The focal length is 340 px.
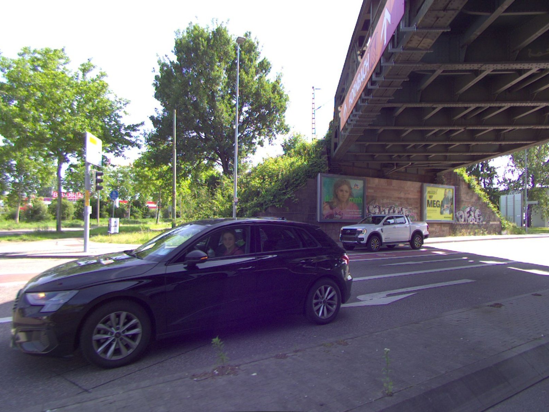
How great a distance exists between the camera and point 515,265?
10.3 meters

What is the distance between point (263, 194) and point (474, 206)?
21208 millimetres

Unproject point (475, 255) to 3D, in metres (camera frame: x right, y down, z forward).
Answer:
(7.51, 1.81, 12.80)

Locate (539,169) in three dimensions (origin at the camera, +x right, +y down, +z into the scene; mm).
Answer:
(34925, -4639, 45242)

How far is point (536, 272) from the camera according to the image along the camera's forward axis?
8.94 meters

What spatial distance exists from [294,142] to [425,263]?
16.6 metres

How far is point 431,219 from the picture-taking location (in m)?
26.5

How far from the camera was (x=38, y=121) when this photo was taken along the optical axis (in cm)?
1959

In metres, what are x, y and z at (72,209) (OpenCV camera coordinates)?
(-39.38, 0.60, 65.03)

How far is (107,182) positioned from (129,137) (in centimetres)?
4988

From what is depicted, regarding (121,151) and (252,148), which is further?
(252,148)

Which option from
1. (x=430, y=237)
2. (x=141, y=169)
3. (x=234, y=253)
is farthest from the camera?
(x=141, y=169)

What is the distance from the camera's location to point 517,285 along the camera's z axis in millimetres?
7181

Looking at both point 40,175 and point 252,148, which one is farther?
point 40,175

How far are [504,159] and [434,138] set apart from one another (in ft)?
140

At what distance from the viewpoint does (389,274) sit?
27.5 feet

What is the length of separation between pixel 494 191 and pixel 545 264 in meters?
43.1

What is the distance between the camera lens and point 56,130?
2016cm

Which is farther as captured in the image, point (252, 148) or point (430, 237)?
point (252, 148)

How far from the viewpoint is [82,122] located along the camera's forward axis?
20.7 metres

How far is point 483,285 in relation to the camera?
7.15m

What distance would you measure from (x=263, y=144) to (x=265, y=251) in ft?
101

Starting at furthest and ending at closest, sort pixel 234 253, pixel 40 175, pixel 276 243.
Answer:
pixel 40 175
pixel 276 243
pixel 234 253
